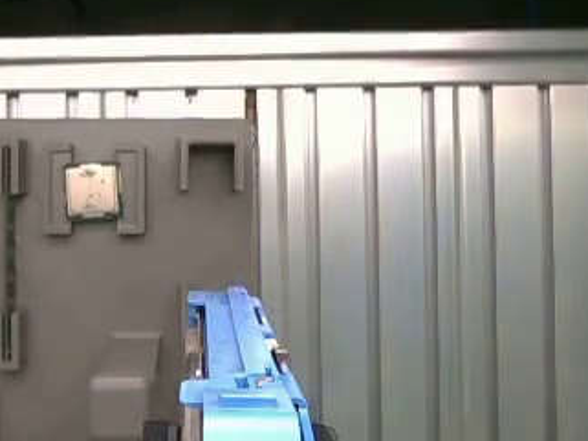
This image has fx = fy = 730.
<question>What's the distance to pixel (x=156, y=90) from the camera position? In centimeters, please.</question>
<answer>~47.5 cm</answer>
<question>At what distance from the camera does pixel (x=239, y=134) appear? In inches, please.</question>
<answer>~17.4 in</answer>
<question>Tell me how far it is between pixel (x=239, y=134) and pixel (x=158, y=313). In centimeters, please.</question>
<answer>~13.0 cm</answer>
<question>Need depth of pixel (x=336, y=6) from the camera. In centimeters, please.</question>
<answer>~133.0 cm</answer>
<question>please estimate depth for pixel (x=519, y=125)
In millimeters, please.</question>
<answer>~510 mm</answer>
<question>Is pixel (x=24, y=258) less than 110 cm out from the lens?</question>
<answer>Yep</answer>
